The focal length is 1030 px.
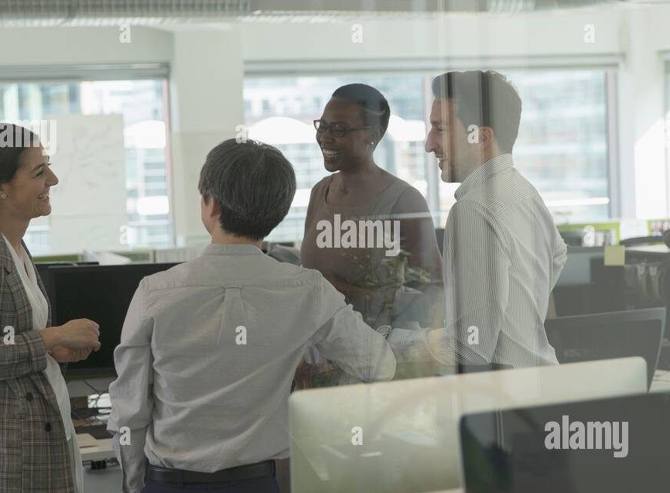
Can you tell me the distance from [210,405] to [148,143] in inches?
263

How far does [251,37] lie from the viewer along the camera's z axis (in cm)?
826

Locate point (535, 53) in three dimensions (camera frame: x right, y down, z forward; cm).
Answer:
(172, -165, 880)

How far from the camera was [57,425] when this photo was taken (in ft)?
6.33

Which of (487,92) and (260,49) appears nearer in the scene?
(487,92)

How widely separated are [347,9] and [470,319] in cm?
481

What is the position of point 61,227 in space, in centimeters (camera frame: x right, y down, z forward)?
(-207, -14, 784)

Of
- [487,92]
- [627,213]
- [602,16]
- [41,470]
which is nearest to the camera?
[41,470]

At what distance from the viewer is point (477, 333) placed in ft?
8.46

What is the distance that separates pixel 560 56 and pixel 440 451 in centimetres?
766

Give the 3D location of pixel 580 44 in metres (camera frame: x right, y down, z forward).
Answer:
(1.99, -1.63, 8.33)

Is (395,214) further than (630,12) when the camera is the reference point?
No

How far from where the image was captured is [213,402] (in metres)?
1.79

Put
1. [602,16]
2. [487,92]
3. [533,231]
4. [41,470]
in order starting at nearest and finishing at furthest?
[41,470]
[533,231]
[487,92]
[602,16]

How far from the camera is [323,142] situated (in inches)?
108

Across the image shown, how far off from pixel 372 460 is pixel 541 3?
5765mm

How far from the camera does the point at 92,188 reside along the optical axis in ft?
26.1

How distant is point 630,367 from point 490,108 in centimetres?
147

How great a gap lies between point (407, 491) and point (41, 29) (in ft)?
23.2

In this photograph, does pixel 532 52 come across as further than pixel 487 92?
Yes

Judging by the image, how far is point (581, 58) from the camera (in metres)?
8.29

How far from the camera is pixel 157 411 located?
184 centimetres

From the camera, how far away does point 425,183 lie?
8680 mm
